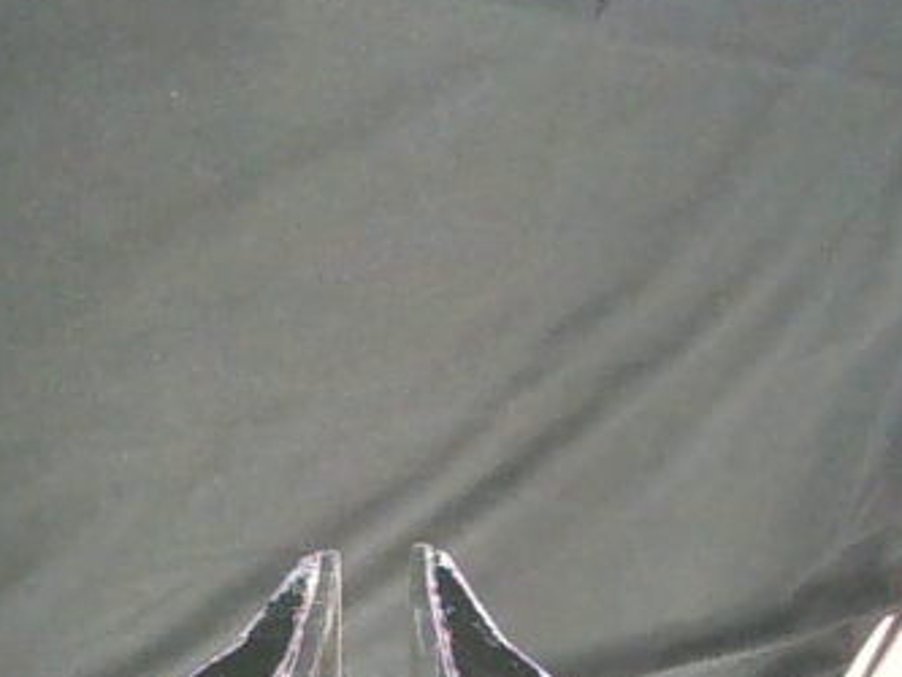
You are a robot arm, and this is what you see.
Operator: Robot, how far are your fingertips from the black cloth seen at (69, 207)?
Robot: 5.0 in
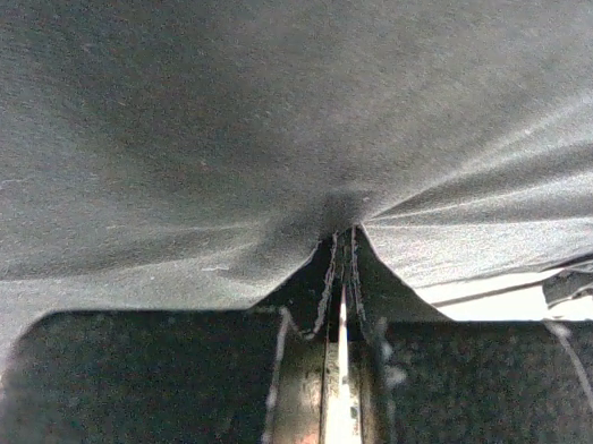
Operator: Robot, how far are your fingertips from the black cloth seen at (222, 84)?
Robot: 3.3 in
